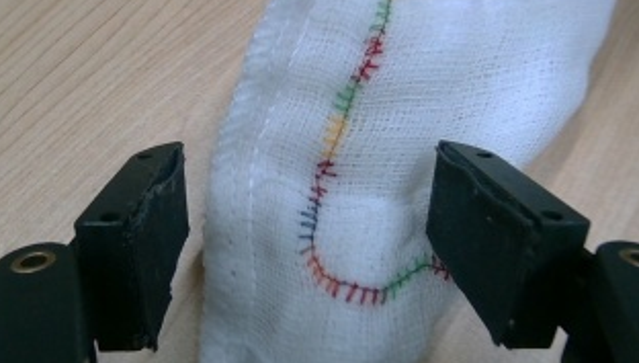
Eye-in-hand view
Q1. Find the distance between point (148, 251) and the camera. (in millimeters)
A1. 71

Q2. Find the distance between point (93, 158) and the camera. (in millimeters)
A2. 117

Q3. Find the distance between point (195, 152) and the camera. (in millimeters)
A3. 119

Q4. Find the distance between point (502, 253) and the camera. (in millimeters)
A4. 75

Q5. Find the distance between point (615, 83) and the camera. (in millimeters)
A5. 138

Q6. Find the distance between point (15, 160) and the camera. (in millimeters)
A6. 115

